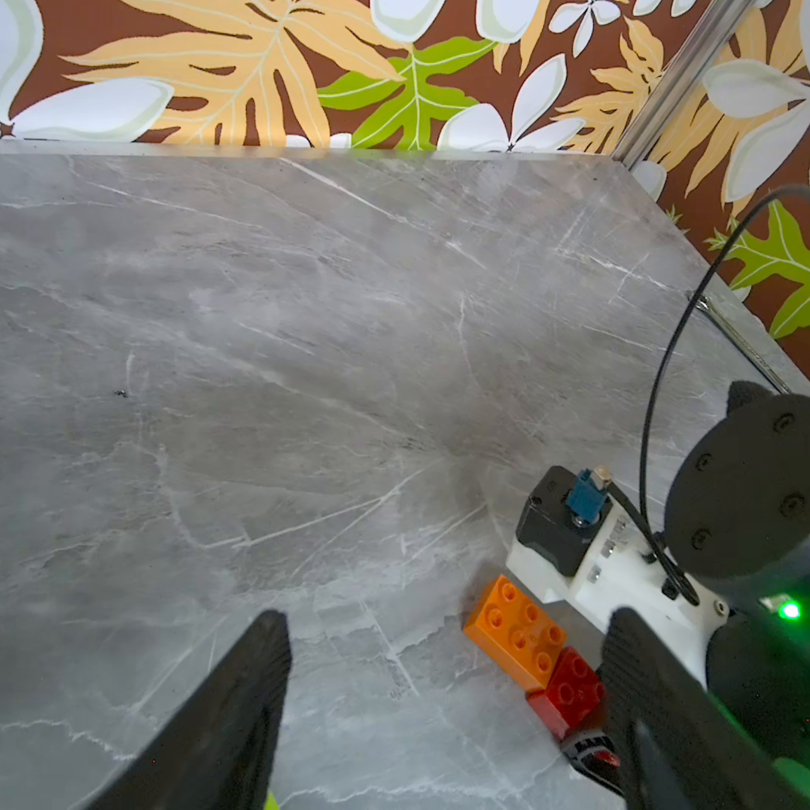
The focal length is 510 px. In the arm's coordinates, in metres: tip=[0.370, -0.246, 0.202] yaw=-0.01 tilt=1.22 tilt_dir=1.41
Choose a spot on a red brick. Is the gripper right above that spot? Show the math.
Red brick: pixel (572, 694)
Going straight down, the gripper lands at: (290, 749)
Gap right in the image ~ 0.140 m
Gap up in the image ~ 0.024 m
Image right, in the arm's axes = (cos(yaw), sin(yaw)) = (cos(-0.01), sin(-0.01)) = (1.000, -0.010)
Image up, in the arm's axes = (-sin(yaw), cos(yaw)) = (0.010, 1.000)
Move = gap right * image right + gap up * image up = 0.140 * (1.000, -0.010) + 0.024 * (0.010, 1.000) = (0.140, 0.023) m
Goal = tip + move = (0.370, -0.246) + (0.140, 0.023) = (0.510, -0.223) m
Distance to move = sqrt(0.140**2 + 0.023**2) = 0.142 m
Lined up (within 0.02 m)? 0.142 >= 0.02, so no
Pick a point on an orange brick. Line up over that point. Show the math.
Orange brick: pixel (517, 631)
Going straight down, the gripper lands at: (290, 749)
Gap right in the image ~ 0.107 m
Gap up in the image ~ 0.049 m
Image right, in the arm's axes = (cos(yaw), sin(yaw)) = (cos(-0.01), sin(-0.01)) = (1.000, -0.010)
Image up, in the arm's axes = (-sin(yaw), cos(yaw)) = (0.010, 1.000)
Move = gap right * image right + gap up * image up = 0.107 * (1.000, -0.010) + 0.049 * (0.010, 1.000) = (0.107, 0.048) m
Goal = tip + move = (0.370, -0.246) + (0.107, 0.048) = (0.477, -0.198) m
Distance to move = sqrt(0.107**2 + 0.048**2) = 0.117 m
Lined up before moving (within 0.02 m)? 0.117 >= 0.02, so no
